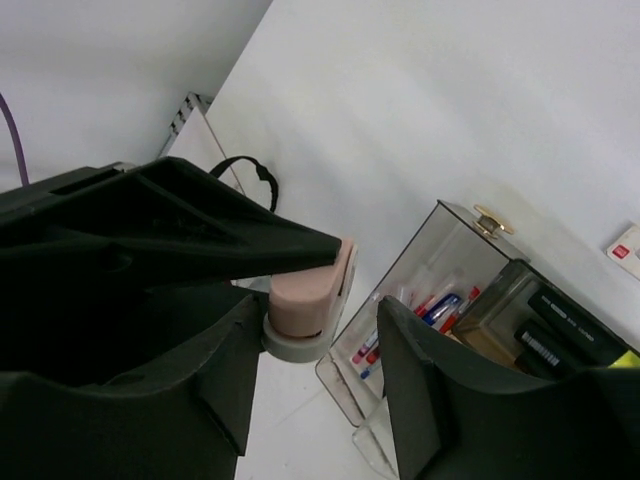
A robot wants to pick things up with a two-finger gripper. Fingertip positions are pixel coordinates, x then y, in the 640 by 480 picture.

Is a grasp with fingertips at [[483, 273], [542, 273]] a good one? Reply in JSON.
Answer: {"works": true}

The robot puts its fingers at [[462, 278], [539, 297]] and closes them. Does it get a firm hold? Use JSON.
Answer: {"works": true}

